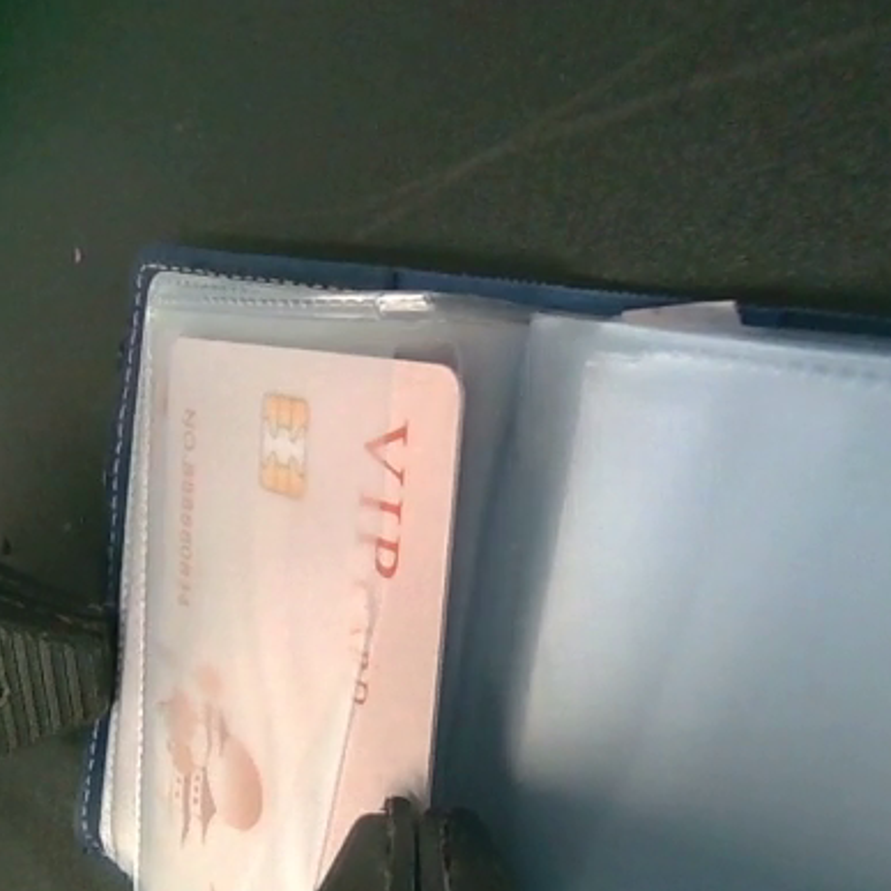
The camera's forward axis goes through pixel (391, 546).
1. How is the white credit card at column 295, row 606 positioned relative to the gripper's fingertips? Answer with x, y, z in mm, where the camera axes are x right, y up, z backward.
[-14, 26, -12]
